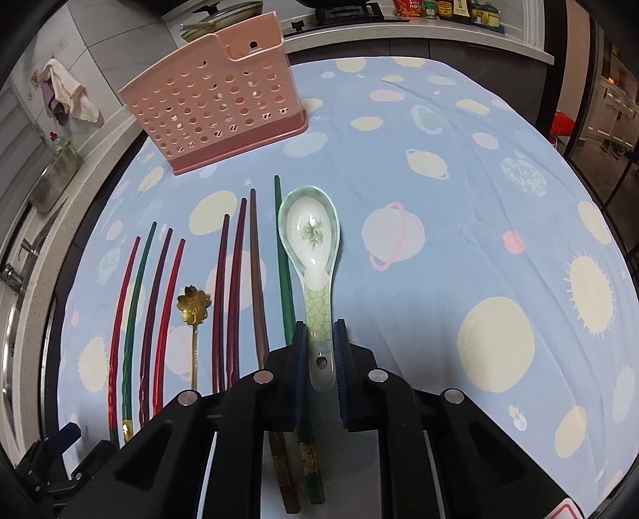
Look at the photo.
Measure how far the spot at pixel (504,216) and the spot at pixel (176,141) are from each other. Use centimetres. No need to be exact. Roughly 33 centimetres.
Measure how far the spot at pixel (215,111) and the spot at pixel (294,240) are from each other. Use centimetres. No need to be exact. Roughly 18 centimetres.
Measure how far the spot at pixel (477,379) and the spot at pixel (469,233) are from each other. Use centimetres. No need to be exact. Roughly 9 centimetres.
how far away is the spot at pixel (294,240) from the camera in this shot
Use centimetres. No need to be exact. It's roughly 15 centimetres from the lens.
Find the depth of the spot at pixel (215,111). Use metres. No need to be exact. About 0.20 metres.
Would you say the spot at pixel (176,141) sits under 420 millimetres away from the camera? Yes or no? Yes.
